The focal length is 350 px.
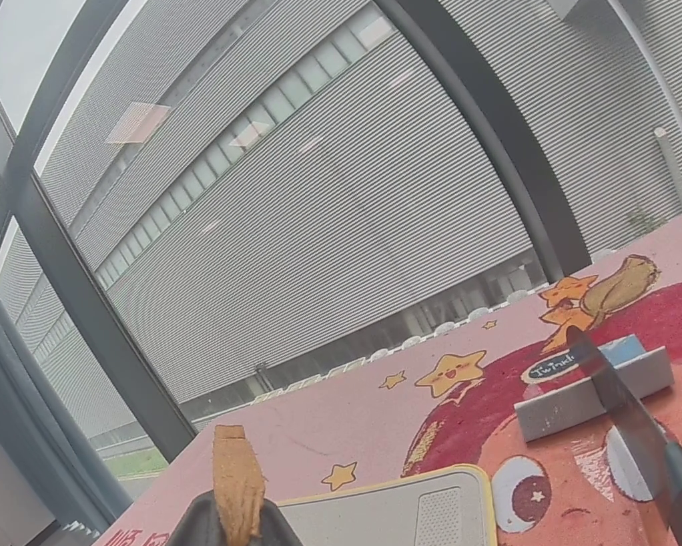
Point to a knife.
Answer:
(666,467)

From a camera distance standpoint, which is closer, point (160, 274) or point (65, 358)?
point (160, 274)

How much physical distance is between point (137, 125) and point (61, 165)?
1.590 ft

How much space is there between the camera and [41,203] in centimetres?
112.2

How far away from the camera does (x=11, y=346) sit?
3.987ft

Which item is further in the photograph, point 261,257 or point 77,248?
point 77,248

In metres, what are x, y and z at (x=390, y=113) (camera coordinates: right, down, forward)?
(0.126, -0.370, 0.807)

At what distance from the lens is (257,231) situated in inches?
38.29

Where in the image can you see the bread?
(235, 488)

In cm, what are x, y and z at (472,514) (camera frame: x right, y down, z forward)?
(9.1, 14.2, 18.6)

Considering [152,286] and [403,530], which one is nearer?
[403,530]

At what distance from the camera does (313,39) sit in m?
0.79

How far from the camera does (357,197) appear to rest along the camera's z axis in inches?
34.64

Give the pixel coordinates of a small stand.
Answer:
(591, 395)

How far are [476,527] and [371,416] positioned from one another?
19.8cm

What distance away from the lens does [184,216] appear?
101.5 cm

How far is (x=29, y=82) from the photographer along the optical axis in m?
1.02

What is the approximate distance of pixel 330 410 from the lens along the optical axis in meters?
0.43

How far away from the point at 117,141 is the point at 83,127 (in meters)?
0.20

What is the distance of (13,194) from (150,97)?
0.79m
